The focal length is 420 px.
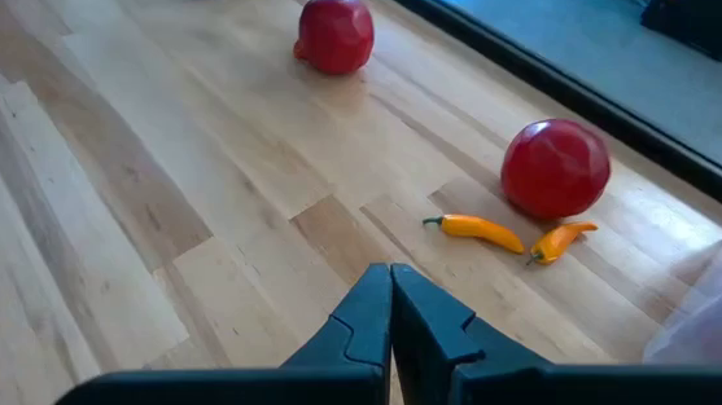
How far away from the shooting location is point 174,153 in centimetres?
30.9

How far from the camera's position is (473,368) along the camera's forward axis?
0.058 metres

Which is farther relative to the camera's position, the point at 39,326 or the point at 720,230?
the point at 720,230

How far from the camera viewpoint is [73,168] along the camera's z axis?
0.291m

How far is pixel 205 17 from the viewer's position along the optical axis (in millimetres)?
426

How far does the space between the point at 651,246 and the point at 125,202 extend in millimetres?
365

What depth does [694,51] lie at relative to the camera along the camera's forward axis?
221.4cm

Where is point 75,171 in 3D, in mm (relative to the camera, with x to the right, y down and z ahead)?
(-199, -22, 289)

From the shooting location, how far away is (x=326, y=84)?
1.237ft

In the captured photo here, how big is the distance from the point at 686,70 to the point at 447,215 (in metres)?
2.463

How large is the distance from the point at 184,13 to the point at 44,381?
36.0cm

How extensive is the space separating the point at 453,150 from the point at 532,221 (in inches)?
3.25

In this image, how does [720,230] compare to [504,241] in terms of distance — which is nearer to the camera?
[504,241]

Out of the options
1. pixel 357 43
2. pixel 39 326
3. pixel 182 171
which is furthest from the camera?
pixel 357 43

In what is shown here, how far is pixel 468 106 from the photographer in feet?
1.235

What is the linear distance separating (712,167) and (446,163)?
0.209m

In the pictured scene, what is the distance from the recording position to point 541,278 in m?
0.273

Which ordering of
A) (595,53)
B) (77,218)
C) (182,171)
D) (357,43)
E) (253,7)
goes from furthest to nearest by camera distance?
1. (595,53)
2. (253,7)
3. (357,43)
4. (182,171)
5. (77,218)

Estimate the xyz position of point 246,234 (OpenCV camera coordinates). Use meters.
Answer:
(-0.074, 0.021, 0.271)

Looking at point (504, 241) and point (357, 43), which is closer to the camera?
point (504, 241)

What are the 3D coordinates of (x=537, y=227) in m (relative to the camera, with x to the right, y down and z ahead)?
(0.124, 0.017, 0.298)

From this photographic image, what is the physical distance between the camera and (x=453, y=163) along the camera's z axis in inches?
13.00

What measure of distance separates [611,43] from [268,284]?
2.522 metres
